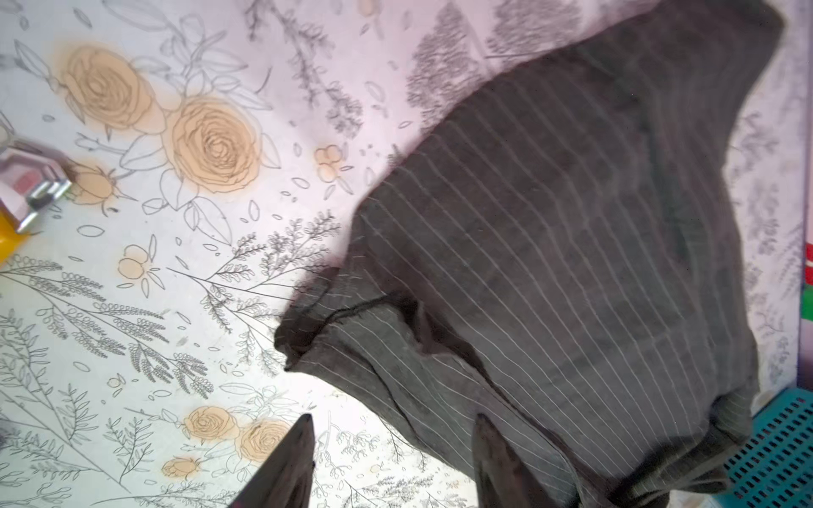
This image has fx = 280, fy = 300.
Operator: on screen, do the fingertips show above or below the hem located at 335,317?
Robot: below
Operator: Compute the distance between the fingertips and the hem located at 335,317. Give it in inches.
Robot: 3.1 inches
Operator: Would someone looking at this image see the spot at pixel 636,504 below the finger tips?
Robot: yes
